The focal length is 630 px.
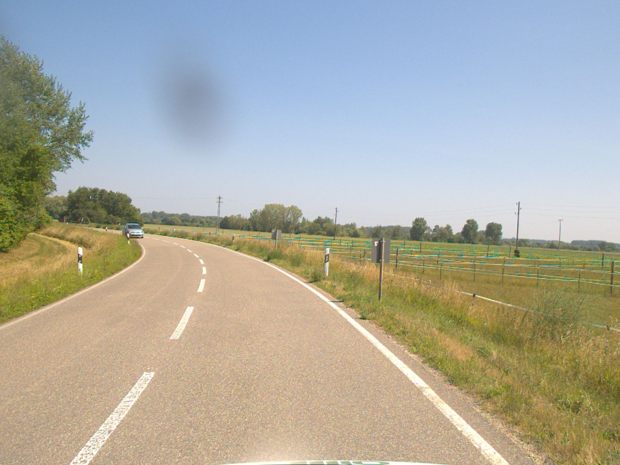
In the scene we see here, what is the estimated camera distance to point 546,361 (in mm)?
8113

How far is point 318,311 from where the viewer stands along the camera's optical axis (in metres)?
11.9

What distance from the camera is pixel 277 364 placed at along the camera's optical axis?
716 centimetres

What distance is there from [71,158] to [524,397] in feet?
172

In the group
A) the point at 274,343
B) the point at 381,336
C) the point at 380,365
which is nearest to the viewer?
the point at 380,365

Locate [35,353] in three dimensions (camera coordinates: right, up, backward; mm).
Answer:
(-3403, -1438, -7754)

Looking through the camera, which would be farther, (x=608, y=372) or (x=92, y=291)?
(x=92, y=291)

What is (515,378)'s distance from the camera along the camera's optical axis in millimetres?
6701

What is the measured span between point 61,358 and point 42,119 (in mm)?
47538

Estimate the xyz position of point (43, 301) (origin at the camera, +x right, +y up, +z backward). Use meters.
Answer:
(-5.63, -1.40, -13.18)

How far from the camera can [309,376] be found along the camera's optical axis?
6669mm

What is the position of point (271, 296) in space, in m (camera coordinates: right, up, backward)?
(-0.87, -1.40, -14.26)

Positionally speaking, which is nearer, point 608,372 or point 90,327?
point 608,372

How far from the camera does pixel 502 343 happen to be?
9.82m

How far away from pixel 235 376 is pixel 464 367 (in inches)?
101

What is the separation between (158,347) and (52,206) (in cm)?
4785

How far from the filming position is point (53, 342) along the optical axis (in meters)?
8.69

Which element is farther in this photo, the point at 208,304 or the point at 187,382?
the point at 208,304

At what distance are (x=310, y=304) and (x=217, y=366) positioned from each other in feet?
19.7

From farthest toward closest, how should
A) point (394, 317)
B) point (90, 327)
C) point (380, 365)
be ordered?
point (394, 317)
point (90, 327)
point (380, 365)

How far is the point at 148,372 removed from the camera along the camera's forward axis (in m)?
6.81

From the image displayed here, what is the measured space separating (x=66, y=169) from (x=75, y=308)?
3964 centimetres

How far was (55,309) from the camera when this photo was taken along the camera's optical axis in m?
12.2
